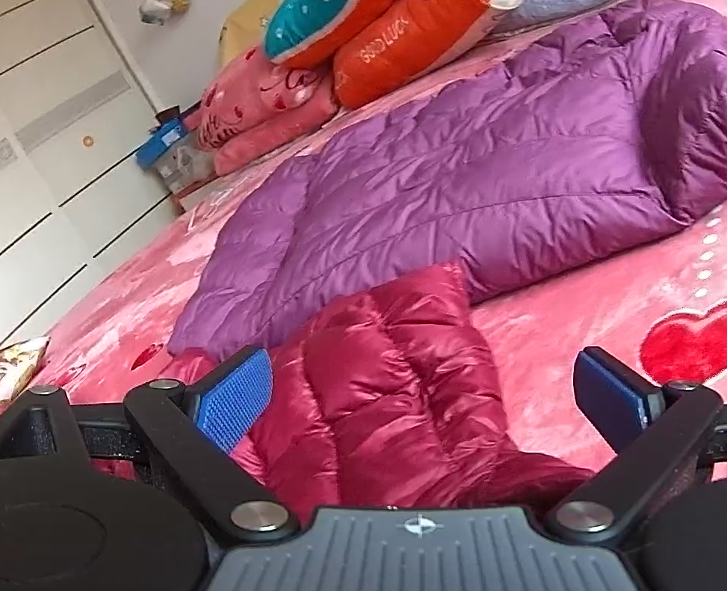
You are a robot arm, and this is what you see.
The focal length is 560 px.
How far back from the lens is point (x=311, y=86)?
around 1.380 meters

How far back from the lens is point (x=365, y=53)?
around 1.194 meters

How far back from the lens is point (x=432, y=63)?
around 1.126 meters

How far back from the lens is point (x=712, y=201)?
around 0.247 meters

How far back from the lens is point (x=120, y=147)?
around 2.463 meters

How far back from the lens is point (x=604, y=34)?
around 0.393 meters

